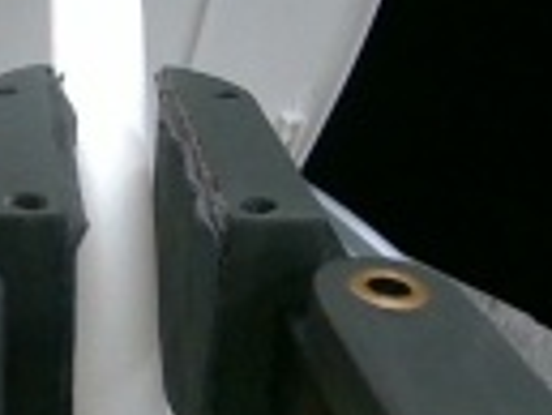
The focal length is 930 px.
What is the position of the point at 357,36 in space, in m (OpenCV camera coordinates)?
(0.021, -0.047, 0.264)

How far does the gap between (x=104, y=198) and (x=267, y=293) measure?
28 mm

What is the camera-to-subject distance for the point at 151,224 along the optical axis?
107 mm

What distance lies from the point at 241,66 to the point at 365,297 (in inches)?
6.99

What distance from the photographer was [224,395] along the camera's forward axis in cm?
8.8

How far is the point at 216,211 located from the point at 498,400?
0.030m

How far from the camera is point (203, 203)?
0.089 meters

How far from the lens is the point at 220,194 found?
3.39 inches

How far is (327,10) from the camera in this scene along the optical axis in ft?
0.830

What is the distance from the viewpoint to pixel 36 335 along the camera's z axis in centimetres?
8.4

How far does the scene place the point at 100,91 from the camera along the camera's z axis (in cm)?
11.3

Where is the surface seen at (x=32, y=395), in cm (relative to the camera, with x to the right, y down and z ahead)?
(-2.3, 1.8, 8.5)

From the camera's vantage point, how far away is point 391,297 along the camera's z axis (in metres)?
0.081

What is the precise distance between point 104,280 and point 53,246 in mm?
20
